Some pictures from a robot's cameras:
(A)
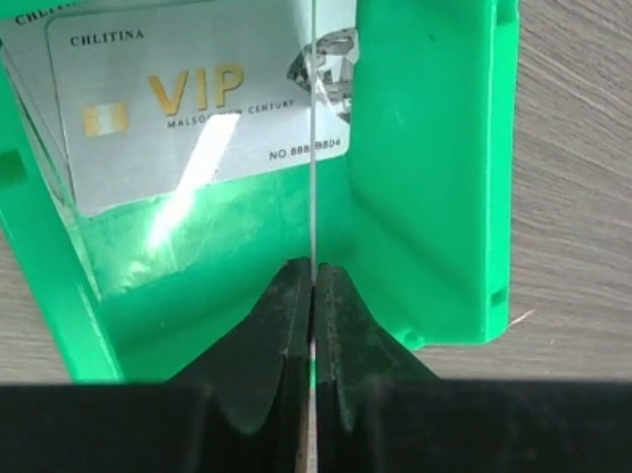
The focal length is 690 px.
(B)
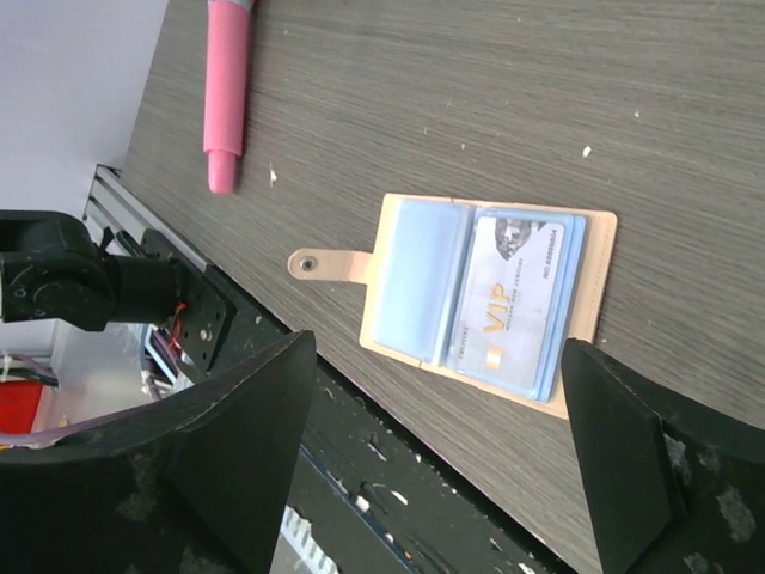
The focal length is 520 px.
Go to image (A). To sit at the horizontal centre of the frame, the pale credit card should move right.
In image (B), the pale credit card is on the right.
